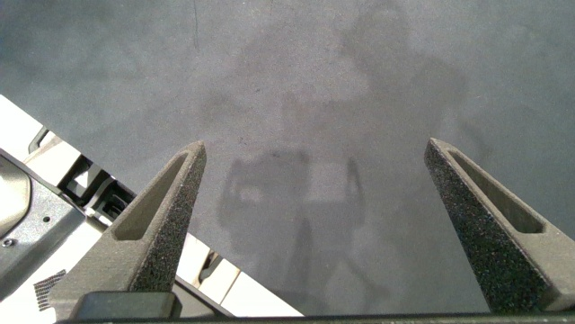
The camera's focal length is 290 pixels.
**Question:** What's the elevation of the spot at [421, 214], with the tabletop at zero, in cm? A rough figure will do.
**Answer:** 0 cm

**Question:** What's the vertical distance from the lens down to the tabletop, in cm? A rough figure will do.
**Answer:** 26 cm

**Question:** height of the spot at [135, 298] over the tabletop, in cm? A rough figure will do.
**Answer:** 20 cm

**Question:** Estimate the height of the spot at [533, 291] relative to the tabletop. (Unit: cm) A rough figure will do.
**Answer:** 19 cm

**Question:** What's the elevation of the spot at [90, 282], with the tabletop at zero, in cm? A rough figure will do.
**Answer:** 20 cm

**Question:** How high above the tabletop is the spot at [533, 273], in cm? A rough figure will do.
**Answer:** 19 cm

